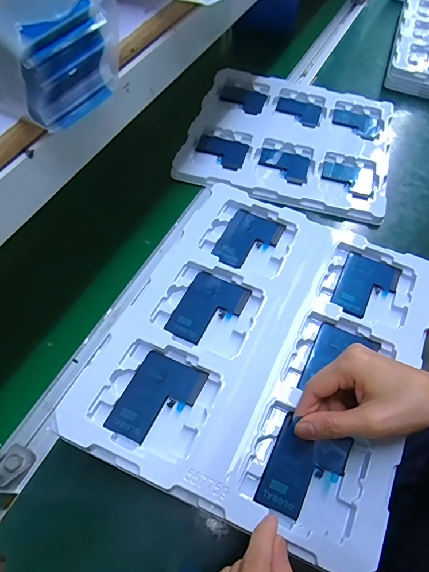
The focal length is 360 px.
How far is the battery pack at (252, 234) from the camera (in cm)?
40.8
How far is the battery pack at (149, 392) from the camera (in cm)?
32.0
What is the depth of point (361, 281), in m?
0.391
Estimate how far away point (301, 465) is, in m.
0.298
